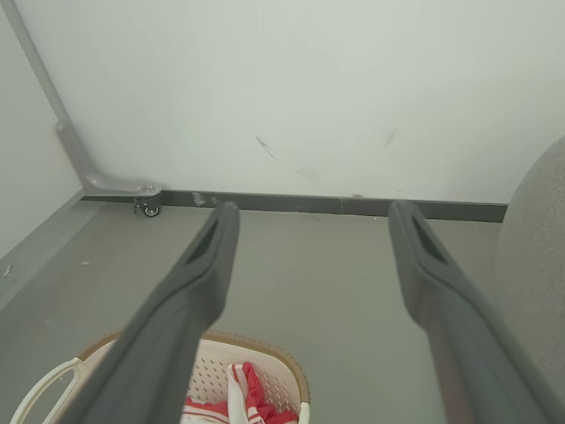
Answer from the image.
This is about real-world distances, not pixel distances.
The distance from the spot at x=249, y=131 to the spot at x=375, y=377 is 0.532m.
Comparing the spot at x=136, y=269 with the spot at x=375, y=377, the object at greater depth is the spot at x=136, y=269.
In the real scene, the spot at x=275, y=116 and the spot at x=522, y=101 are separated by 0.437m, point to point.
